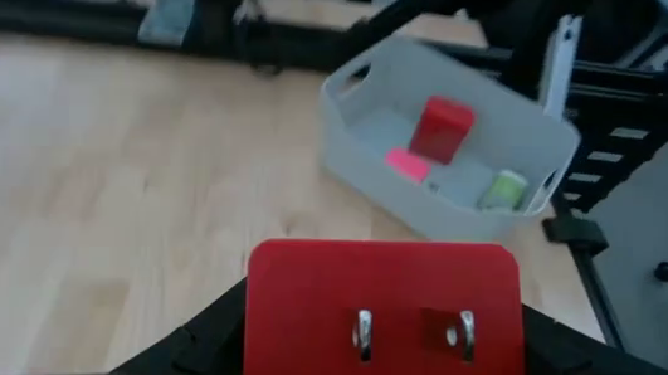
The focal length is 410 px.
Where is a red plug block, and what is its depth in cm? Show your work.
Position in the image: (449, 117)
Edges: (433, 158), (453, 101)
Size in pixels = sqrt((453 - 433)**2 + (158 - 101)**2) = 60 px
Actual size ~ 5.5 cm
Depth = focal length * actual size / size in pixels = 410 * 5.5 / 60 = 37.6 cm
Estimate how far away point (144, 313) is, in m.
0.284
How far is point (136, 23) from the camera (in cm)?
46.9
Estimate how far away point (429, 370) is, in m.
0.063
